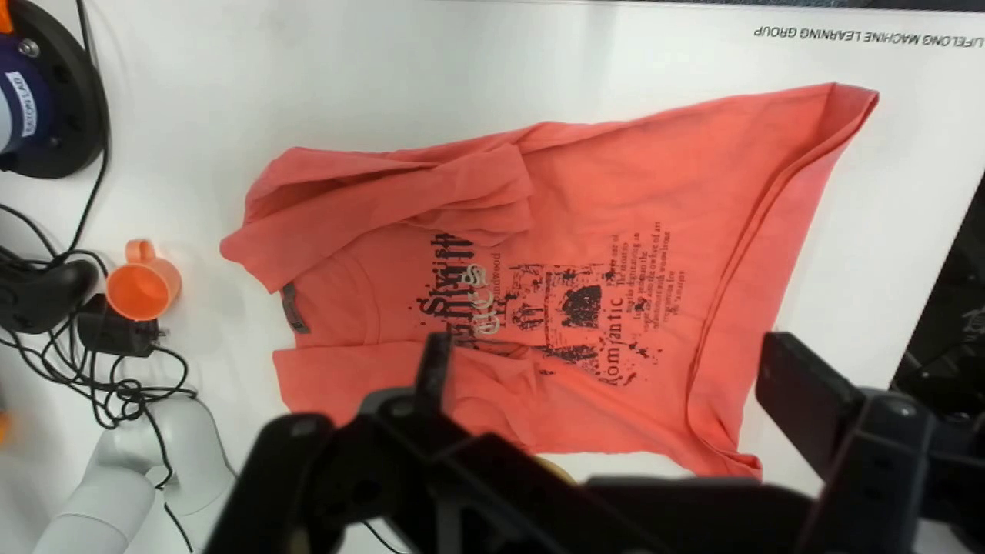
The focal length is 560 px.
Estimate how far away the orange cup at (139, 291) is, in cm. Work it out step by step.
Actual size ≈ 6.3 cm
Endpoints: (125, 316), (158, 258)
Apparent size = √((158 - 125)² + (316 - 258)²) = 67 px
Distance = focal length · actual size / apparent size = 560 · 6.3 / 67 = 52.7 cm
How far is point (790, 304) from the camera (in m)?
0.523
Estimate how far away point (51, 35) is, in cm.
46.1
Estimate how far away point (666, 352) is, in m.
0.551
